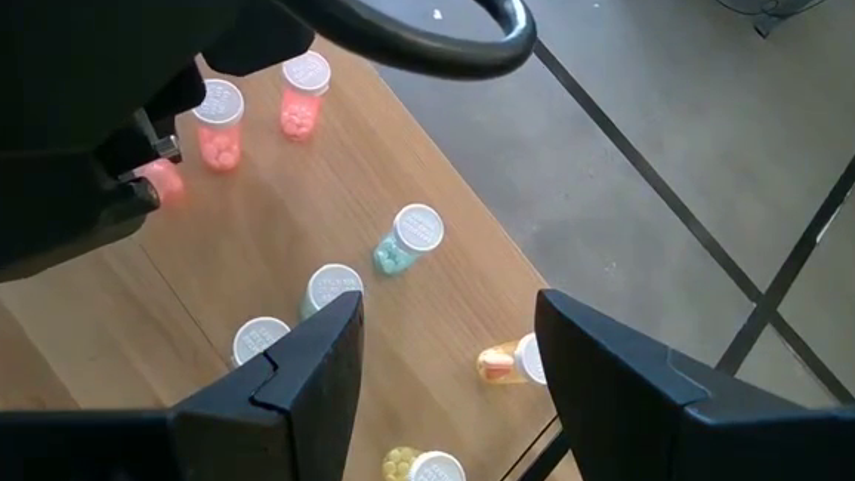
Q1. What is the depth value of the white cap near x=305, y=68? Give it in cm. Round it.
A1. 27 centimetres

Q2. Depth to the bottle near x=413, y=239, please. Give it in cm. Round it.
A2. 25 centimetres

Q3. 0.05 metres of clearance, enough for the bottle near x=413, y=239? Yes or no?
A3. Yes

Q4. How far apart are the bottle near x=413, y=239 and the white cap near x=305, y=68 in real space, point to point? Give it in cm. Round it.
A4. 11 centimetres

